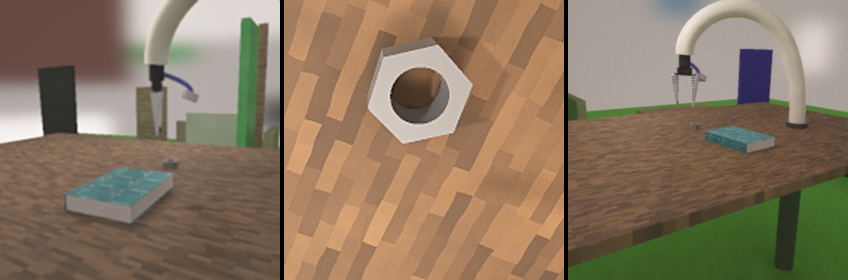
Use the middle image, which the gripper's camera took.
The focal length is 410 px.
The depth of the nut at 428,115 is 18cm.
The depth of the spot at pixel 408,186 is 21cm.
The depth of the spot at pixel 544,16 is 18cm.
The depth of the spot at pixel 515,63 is 19cm.
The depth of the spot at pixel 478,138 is 20cm.
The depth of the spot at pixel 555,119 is 20cm.
